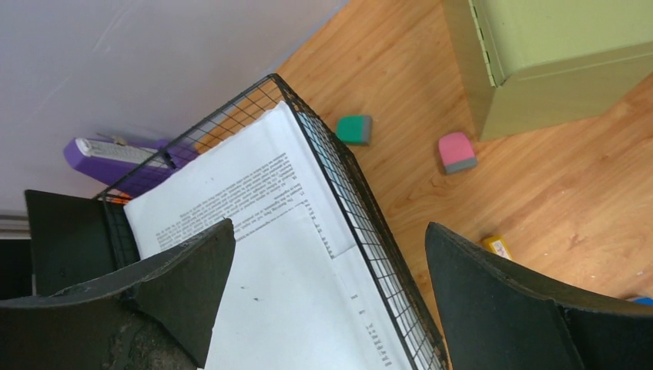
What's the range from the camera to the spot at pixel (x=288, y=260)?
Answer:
11.8 inches
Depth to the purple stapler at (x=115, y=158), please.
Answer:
18.4 inches
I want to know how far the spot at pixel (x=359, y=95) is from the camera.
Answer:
21.0 inches
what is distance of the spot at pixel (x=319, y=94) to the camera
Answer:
21.9 inches
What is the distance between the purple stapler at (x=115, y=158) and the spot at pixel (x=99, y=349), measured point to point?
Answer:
19.2 inches
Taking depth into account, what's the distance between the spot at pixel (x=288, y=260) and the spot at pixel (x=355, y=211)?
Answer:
3.0 inches
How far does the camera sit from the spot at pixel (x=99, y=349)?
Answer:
2.4 inches
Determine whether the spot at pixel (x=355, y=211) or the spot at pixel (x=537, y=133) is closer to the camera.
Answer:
the spot at pixel (x=355, y=211)
